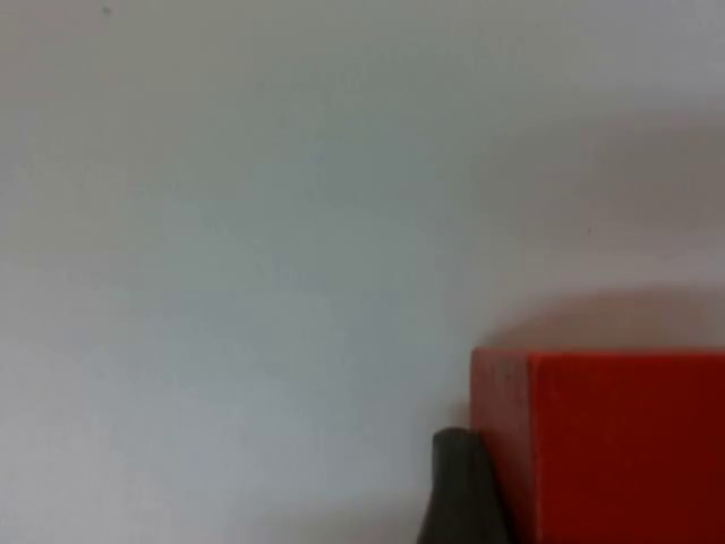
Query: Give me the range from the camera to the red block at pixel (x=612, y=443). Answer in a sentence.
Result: It's roughly 85 mm from the lens.
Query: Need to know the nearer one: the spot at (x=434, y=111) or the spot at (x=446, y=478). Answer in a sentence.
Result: The closer one is the spot at (x=446, y=478).
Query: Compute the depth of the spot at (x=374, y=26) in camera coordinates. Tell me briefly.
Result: Roughly 139 mm from the viewpoint.
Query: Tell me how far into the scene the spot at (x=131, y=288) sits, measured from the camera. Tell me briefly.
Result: About 136 mm.
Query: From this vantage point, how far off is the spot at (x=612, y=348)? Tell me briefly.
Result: Approximately 138 mm.
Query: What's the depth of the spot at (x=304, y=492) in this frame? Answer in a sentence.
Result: I'd say 136 mm.
